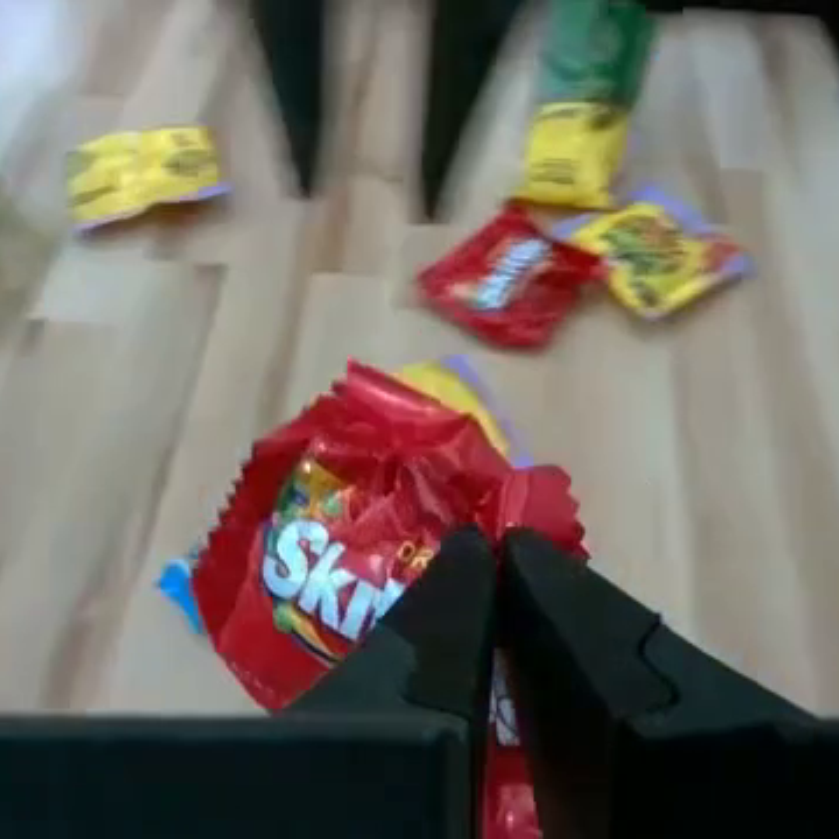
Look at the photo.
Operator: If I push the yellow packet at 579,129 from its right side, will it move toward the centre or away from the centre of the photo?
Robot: toward the centre
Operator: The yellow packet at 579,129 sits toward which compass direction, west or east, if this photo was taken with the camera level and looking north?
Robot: east
